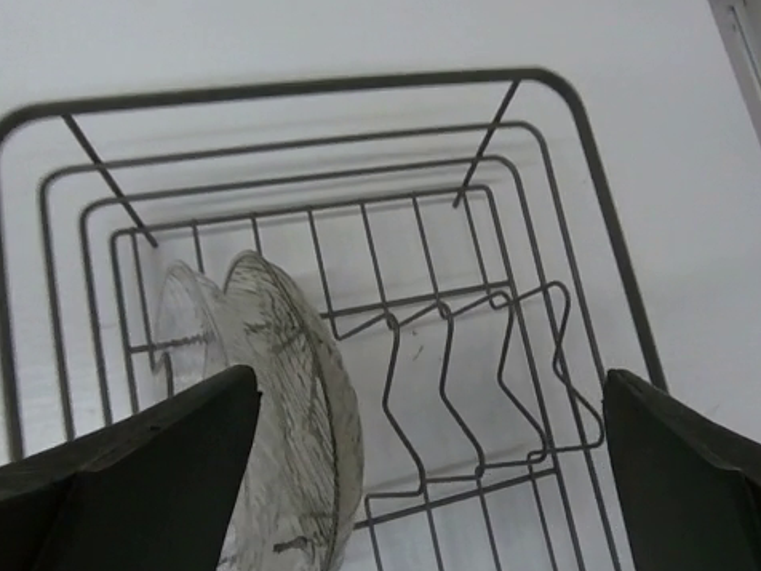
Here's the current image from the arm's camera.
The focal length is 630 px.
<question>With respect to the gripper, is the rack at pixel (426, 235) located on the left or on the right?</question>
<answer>left</answer>
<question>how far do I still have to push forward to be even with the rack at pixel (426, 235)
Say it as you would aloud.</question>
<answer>one hundred ninety-three millimetres</answer>
